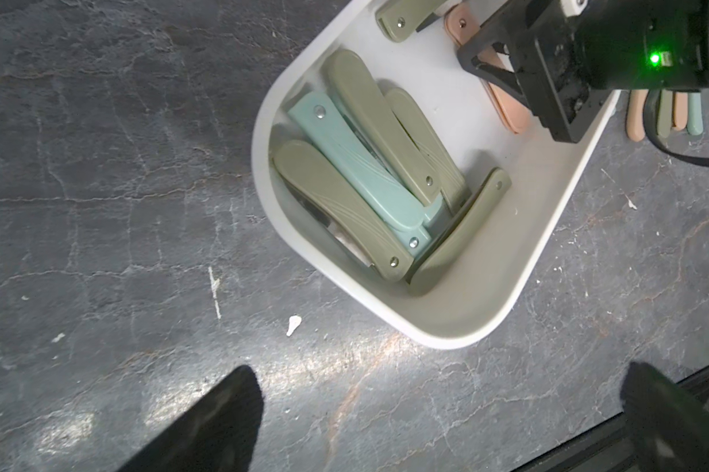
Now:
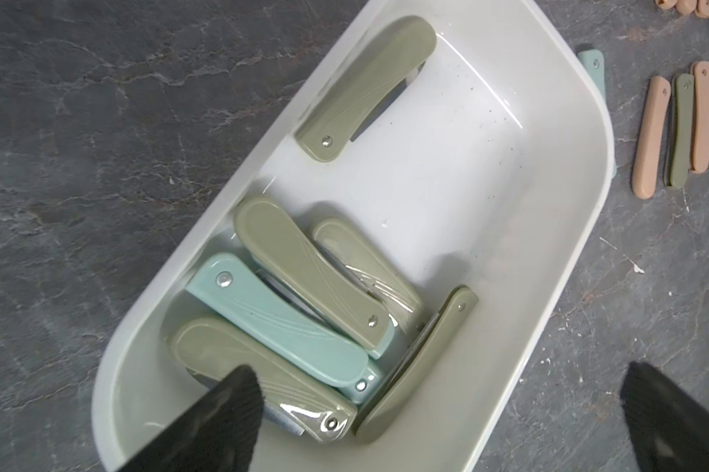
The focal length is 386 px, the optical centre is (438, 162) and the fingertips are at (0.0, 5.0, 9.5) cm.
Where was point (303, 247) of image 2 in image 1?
[379, 100]
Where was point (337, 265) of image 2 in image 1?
[403, 126]
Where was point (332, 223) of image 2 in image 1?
[400, 92]
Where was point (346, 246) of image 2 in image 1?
[410, 114]
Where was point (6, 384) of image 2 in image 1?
[129, 175]
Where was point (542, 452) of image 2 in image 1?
[555, 355]
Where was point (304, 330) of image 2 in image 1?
[377, 172]
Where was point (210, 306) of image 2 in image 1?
[307, 132]
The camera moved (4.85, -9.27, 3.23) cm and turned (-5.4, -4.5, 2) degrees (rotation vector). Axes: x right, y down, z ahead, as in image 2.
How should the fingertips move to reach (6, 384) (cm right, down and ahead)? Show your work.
Same point in image 1: (129, 175)
Lens distortion: small
Corrected for the turn = (129, 175) rotated by (5.4, 4.5, -2) degrees = (176, 149)
Parallax in y = 149 - 384 = -235 px
Pixels from centre = 149 - 162 = -13 px
Depth = (focal length * move down - pixels from centre * move ahead) / parallax = (386 * (-9.27) - (-13) * 3.23) / (-235) = (-3578.22 - (-41.99)) / (-235) = -3536.23 / (-235) = 15.0 cm
Right of the camera ≈ -16.9 cm
Down from the camera ≈ 8.1 cm
Offset = (right, down, depth) - fingertips = (-16.9, 8.1, 15.0) - (0.0, 5.0, 9.5) = (-16.9, 3.1, 5.5) cm
Between the fingers? no
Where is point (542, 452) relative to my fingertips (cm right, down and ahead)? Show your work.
Same point in image 1: (555, 355)
Lens distortion: small
Corrected for the turn = (555, 355) rotated by (5.4, 4.5, -2) degrees = (589, 311)
Parallax in y = 311 - 452 = -141 px
Pixels from centre = 311 - 162 = 149 px
Depth = (focal length * move down - pixels from centre * move ahead) / parallax = (386 * (-9.27) - 149 * 3.23) / (-141) = (-3578.22 - 481.27) / (-141) = -4059.49 / (-141) = 28.8 cm
Right of the camera ≈ 7.8 cm
Down from the camera ≈ 20.3 cm
Offset = (right, down, depth) - fingertips = (7.8, 20.3, 28.8) - (0.0, 5.0, 9.5) = (7.8, 15.3, 19.3) cm
Between the fingers? no
